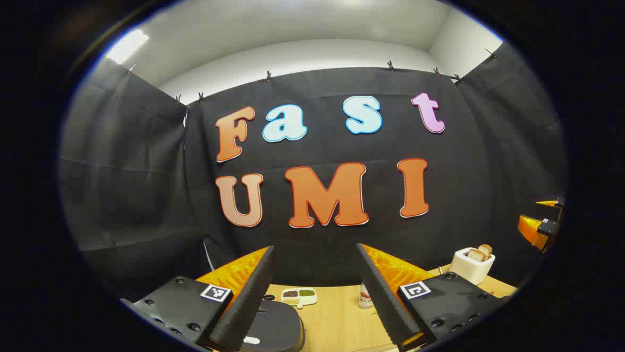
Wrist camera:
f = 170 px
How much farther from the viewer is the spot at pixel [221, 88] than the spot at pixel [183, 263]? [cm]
41.7 cm

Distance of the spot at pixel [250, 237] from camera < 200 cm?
yes

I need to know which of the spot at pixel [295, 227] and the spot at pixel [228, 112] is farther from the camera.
the spot at pixel [228, 112]

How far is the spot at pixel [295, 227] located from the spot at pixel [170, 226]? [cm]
70.7 cm

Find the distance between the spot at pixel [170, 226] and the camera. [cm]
65.3 cm

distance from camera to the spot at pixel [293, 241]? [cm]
73.2 cm

